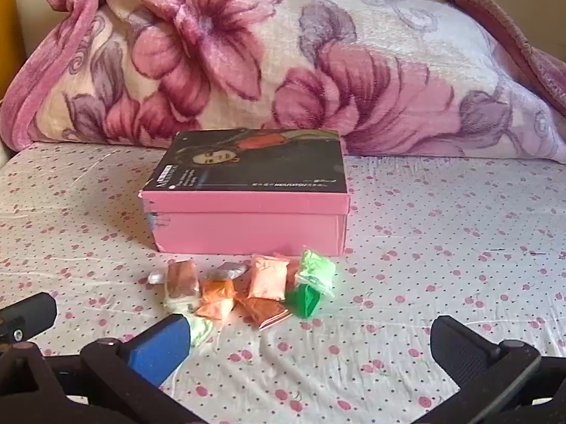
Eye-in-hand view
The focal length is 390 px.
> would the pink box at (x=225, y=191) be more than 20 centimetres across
yes
